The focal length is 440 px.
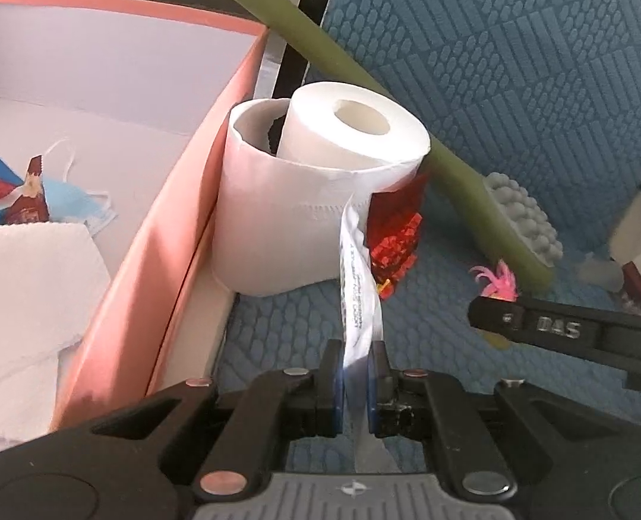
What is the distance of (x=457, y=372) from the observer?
0.930 feet

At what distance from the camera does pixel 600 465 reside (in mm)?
56

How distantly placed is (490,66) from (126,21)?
0.299 meters

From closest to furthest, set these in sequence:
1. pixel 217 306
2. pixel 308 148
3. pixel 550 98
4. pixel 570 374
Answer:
pixel 308 148, pixel 217 306, pixel 570 374, pixel 550 98

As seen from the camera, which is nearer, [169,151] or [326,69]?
[326,69]

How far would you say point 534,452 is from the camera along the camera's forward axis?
0.068 m

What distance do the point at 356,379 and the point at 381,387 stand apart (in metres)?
0.020

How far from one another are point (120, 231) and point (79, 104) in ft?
0.545

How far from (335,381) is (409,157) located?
0.178 meters

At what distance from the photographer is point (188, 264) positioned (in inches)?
9.56

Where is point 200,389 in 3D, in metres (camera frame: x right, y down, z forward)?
(-0.027, 0.029, 0.095)

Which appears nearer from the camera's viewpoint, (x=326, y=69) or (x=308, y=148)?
(x=308, y=148)

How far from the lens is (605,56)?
29.9 centimetres

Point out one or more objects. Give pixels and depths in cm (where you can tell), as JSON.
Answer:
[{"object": "red foil packet", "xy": [396, 240], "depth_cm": 30.0}, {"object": "toilet roll", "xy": [351, 130]}, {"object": "white printed label strip", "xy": [357, 291], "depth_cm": 14.4}, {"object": "white fabric holder", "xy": [286, 225], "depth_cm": 24.6}, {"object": "pink-rimmed box", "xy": [167, 208], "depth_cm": 16.7}]

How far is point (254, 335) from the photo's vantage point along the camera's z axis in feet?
0.876

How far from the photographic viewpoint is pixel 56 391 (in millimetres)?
202

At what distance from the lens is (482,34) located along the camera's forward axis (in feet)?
1.004

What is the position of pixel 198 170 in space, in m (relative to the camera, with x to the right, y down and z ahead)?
(-0.058, -0.042, 0.204)
